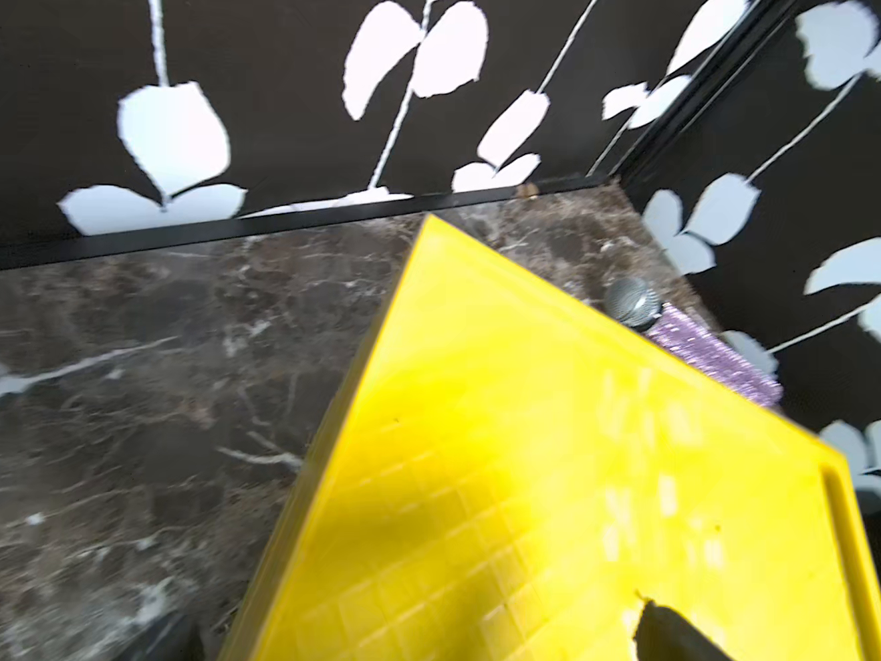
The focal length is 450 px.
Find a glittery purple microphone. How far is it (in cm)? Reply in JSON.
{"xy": [635, 305], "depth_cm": 51.0}
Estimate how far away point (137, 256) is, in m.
0.358
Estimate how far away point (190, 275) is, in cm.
36.6
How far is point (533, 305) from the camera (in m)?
0.175
